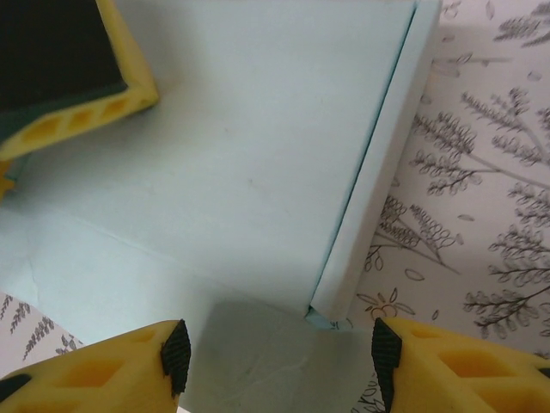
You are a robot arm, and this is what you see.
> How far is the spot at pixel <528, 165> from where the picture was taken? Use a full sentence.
Seen from the camera, the spot at pixel <528, 165> lies at a depth of 0.116 m.
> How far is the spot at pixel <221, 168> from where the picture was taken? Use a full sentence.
Seen from the camera, the spot at pixel <221, 168> lies at a depth of 0.110 m.
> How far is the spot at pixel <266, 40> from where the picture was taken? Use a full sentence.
Seen from the camera, the spot at pixel <266, 40> lies at a depth of 0.115 m.
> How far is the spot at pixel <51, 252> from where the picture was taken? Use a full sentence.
Seen from the camera, the spot at pixel <51, 252> lies at a depth of 0.132 m.
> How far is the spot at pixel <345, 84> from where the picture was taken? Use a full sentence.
Seen from the camera, the spot at pixel <345, 84> lies at a depth of 0.102 m.
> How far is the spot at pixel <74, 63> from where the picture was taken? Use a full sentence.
Seen from the camera, the spot at pixel <74, 63> lies at a depth of 0.085 m.
